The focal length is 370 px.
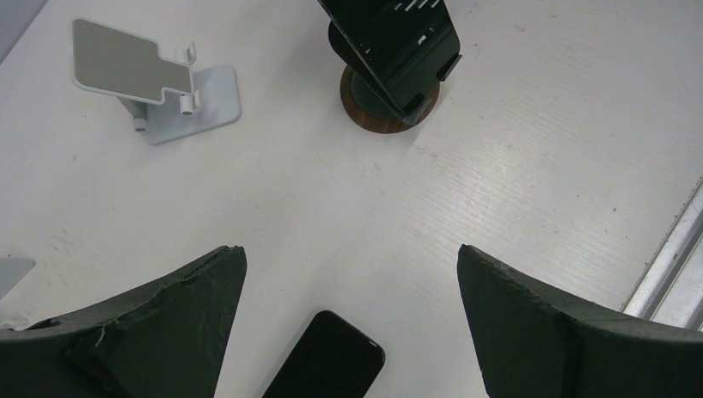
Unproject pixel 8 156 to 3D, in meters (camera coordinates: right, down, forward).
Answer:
(-0.399, -0.050, 0.431)

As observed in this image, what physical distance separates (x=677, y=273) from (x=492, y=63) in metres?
0.229

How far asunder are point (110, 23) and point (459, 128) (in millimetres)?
420

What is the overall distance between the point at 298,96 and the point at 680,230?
1.142 feet

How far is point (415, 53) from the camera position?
27.0 cm

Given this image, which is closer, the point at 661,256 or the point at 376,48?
the point at 376,48

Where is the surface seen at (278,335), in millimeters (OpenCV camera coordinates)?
(-65, 123, 333)

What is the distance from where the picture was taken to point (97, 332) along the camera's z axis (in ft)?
0.213

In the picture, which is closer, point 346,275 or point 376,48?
point 376,48

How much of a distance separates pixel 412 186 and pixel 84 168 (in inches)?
14.01

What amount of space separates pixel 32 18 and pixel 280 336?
501 mm

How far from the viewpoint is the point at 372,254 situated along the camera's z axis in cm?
33.0

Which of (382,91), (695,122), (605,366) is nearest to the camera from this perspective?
(605,366)

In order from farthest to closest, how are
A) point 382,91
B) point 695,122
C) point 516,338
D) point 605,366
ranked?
1. point 695,122
2. point 382,91
3. point 516,338
4. point 605,366

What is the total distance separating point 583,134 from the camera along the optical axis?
0.316 meters

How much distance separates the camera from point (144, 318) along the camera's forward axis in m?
0.079

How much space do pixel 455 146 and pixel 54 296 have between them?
0.433 m

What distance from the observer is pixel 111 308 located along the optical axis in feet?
0.270

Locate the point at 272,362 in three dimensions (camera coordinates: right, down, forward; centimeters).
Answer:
(-7.1, 14.5, 33.0)

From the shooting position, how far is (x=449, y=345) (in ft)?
1.000

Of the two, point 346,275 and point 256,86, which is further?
point 256,86

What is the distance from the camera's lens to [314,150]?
35.9 centimetres

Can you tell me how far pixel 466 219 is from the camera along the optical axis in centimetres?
32.1
